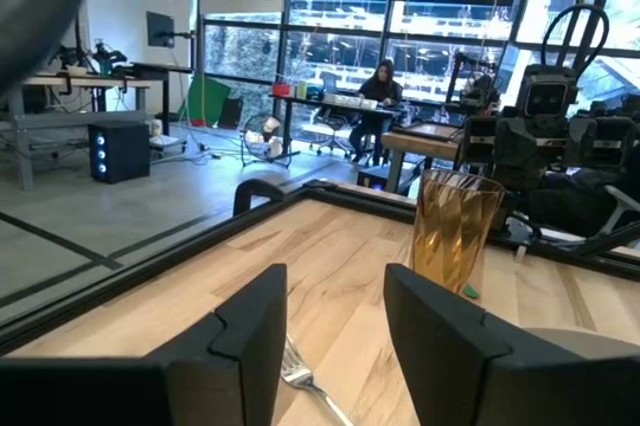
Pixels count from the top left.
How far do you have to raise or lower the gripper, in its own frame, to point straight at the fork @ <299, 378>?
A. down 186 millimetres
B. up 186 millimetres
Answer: A
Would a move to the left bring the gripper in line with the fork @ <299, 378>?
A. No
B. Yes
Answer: B
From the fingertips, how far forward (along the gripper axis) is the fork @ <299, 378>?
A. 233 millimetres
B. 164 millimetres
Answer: B
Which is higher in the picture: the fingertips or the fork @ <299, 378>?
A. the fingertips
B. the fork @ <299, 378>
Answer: A
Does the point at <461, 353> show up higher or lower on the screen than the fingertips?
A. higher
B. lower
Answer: B
